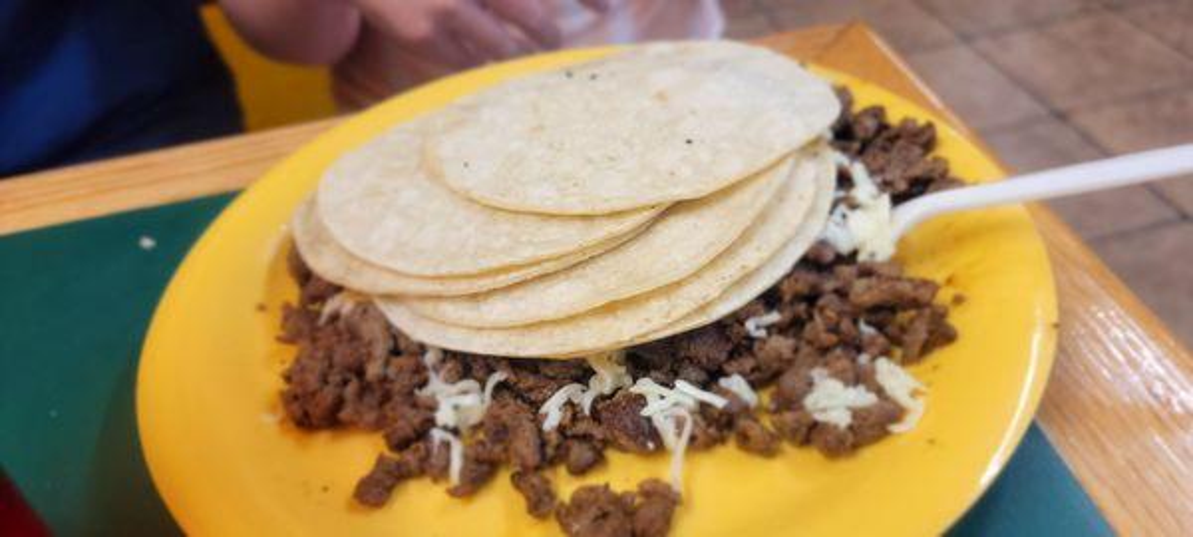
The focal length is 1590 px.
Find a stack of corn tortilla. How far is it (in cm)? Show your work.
Pixel: (585, 201)
Opposite edges: (307, 261), (828, 150)
Size in the image = √((828 − 307)² + (261 − 150)²) = 533 px
Real size ≈ 16.0 cm
Distance = focal length × real size ÷ size in the image = 1590 × 16.0 ÷ 533 = 47.7 cm
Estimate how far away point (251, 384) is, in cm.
47.5
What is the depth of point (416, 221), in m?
0.486
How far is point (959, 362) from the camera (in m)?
0.446
